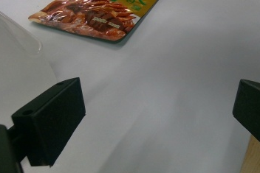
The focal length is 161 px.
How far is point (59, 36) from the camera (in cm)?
23.0
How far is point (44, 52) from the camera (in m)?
0.21
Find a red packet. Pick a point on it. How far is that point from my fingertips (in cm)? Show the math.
Where the fingertips would meet: at (162, 91), depth ≈ 11.2 cm
Red packet: at (91, 18), depth ≈ 24.0 cm
Forward = object depth - fingertip depth = 24.0 - 11.2 = 12.8 cm
Right of the fingertips ≈ -9.5 cm
Down from the fingertips ≈ -10.7 cm
Distance = sqrt(forward^2 + right^2 + down^2) = sqrt(12.8^2 + (-9.5)^2 + (-10.7)^2) = 19.2 cm
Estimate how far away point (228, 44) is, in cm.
22.7
